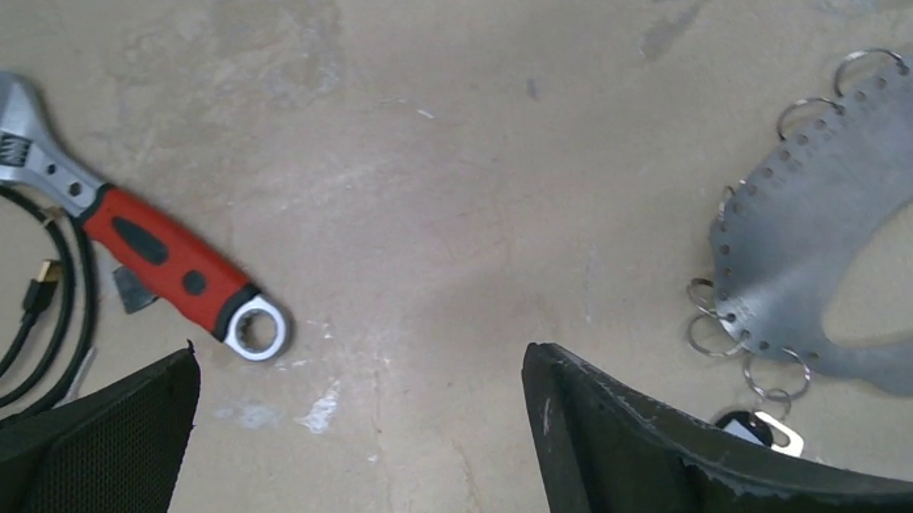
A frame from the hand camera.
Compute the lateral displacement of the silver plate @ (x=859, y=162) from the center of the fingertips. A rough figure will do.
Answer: 21 cm to the right
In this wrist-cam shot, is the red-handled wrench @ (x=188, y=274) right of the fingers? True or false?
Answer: False
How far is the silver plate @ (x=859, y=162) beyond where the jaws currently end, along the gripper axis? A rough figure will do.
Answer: 11 cm
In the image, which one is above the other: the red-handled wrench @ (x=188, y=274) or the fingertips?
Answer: The red-handled wrench @ (x=188, y=274)
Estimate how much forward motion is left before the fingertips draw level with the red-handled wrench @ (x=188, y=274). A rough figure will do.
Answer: 11 cm
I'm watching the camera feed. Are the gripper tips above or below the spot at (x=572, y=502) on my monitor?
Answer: Above
